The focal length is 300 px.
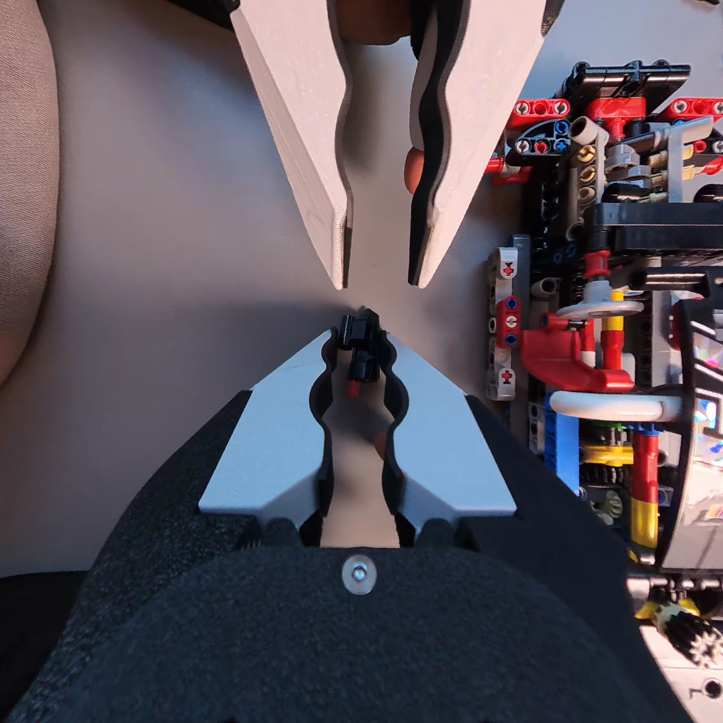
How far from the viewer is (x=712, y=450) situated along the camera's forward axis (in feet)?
0.277

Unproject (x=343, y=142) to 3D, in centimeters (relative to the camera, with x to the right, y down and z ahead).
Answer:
(-0.9, -11.3, 15.7)

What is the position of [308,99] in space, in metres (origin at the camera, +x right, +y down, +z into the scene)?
(-0.012, -0.061, 0.070)

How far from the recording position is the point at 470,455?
7.5cm

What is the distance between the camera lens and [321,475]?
70mm

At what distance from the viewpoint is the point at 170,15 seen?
0.160m

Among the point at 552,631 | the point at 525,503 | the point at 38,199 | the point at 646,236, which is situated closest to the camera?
the point at 552,631

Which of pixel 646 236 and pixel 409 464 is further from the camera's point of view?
pixel 646 236

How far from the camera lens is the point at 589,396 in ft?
0.309

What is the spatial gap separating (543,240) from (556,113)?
1.94 inches

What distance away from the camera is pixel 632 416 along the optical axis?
3.56 inches

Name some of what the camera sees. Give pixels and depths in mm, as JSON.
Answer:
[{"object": "grey table", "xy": [164, 242], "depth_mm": 159}]

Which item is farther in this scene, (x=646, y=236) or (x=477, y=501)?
(x=646, y=236)

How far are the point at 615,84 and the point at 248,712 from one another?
21.0cm

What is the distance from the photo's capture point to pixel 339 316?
157mm

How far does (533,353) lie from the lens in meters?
0.132

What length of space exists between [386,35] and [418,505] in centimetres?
16.5

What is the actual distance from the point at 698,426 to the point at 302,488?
4.27 inches
